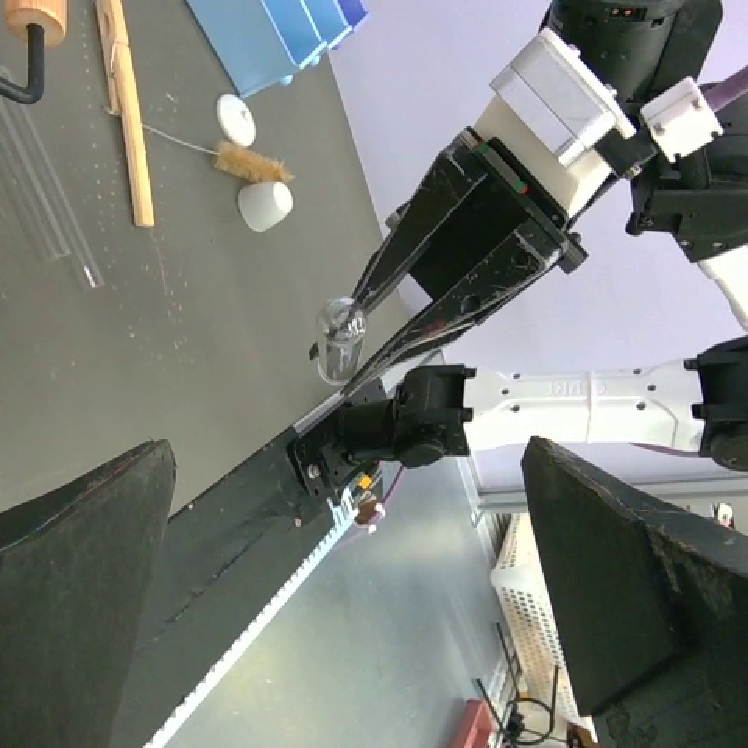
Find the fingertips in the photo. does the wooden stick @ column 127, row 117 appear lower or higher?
higher
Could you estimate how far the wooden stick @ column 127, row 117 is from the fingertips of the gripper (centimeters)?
40.6
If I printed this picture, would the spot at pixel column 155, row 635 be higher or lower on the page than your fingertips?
lower
